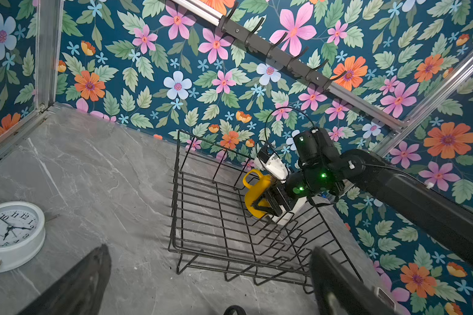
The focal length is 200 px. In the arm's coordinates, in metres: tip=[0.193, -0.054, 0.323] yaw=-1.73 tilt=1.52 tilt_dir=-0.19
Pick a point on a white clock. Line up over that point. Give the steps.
White clock: pixel (6, 235)
Spot straight below the gripper: below the image
Error right in the image: about -0.188 m
Error up in the image: about 0.141 m
Image right, in the arm's axes = (cos(yaw), sin(yaw)) = (cos(-1.73), sin(-1.73)) = (-0.159, -0.987)
Image up, in the arm's axes = (-sin(yaw), cos(yaw)) = (0.987, -0.159)
Move = error right * image right + error up * image up = -0.188 * (-0.159, -0.987) + 0.141 * (0.987, -0.159) = (0.169, 0.163) m
New position = tip + move = (0.193, -0.054) + (0.169, 0.163) = (0.362, 0.109) m
Length of the move = sqrt(0.169^2 + 0.163^2) = 0.235 m
Lined up already (within 0.02 m)? 0.235 >= 0.02, so no
